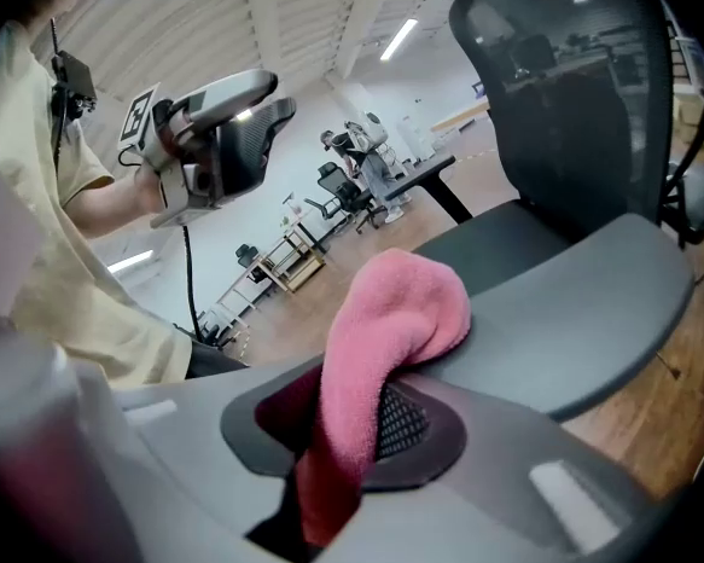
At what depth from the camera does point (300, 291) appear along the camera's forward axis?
2582 mm

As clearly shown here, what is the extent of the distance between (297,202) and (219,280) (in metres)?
2.677

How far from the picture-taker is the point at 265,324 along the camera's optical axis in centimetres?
258.2

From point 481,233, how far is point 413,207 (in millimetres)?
1893

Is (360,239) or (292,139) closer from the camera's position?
(360,239)

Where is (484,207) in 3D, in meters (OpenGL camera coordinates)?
(1.027, 0.551, -1.158)

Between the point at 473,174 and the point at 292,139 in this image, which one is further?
the point at 292,139

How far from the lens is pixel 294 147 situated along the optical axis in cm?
311.5

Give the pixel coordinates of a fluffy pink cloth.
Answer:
(387, 321)

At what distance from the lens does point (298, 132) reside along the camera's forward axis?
2995 millimetres

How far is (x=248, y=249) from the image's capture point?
3.666m

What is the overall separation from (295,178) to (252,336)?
10.347 ft

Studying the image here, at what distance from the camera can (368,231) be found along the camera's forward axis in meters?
2.523

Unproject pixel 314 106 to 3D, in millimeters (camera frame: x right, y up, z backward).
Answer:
(-776, 3678, -2835)

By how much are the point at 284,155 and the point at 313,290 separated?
2.989 m

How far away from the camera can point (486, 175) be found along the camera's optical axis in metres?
1.438

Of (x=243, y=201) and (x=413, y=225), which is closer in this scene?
(x=413, y=225)

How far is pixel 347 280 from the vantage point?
1849mm
